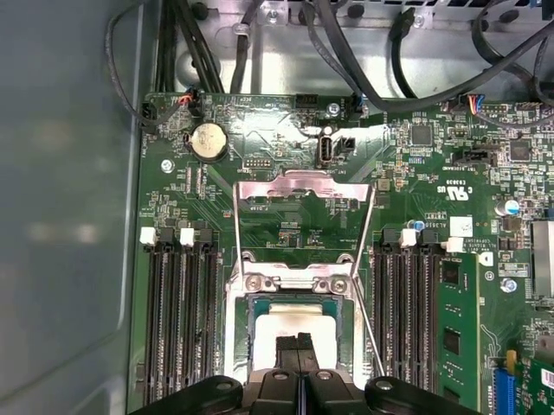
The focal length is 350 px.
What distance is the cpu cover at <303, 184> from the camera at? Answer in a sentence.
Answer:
Looking through the camera, the cpu cover at <303, 184> is about 14.9 cm away.
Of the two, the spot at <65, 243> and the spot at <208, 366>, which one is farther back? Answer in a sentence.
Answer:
Checking the spot at <65, 243> against the spot at <208, 366>, the farther from the camera turns out to be the spot at <208, 366>.
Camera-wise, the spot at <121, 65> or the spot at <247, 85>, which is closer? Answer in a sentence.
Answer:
Looking at the spot at <121, 65> and the spot at <247, 85>, what sits nearer the lens is the spot at <121, 65>.
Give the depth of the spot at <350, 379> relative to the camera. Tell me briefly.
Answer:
The depth of the spot at <350, 379> is 10.9 cm.
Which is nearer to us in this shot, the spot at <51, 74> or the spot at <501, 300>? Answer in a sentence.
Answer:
Of the two, the spot at <51, 74> and the spot at <501, 300>, the one nearest the camera is the spot at <51, 74>.
